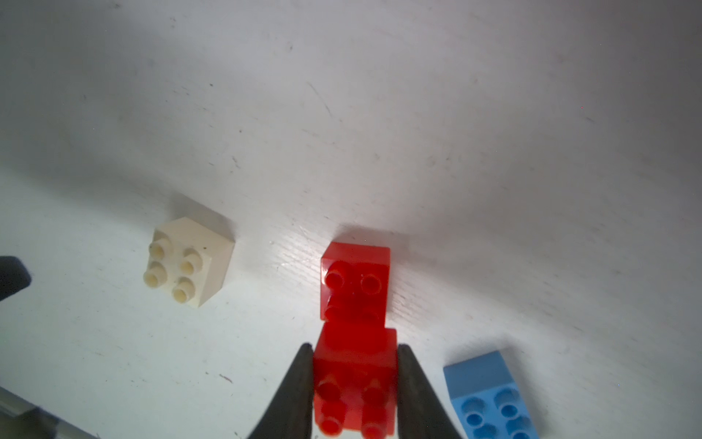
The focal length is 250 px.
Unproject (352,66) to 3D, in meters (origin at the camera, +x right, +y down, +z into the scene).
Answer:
(0.001, -0.060, 0.105)

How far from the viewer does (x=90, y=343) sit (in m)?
0.166

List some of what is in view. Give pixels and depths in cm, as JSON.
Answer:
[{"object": "held red brick", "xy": [354, 381], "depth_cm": 8.1}]

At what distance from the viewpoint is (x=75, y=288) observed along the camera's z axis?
0.155 m

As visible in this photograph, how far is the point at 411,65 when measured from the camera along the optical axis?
0.335 ft

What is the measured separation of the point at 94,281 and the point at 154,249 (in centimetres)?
7.9

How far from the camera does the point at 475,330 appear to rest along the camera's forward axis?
133 mm

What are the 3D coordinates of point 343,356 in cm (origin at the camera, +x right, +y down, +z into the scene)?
(-0.2, 4.3, 8.2)

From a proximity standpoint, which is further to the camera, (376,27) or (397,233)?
(397,233)

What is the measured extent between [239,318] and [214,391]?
0.062m

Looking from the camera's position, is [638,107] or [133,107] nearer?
[638,107]

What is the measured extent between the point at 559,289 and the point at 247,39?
18.2 cm

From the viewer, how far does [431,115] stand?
106 millimetres

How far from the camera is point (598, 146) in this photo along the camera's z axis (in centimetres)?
10.3

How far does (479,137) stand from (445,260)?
0.183 ft

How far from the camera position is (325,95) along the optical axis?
0.109m

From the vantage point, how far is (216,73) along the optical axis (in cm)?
11.2
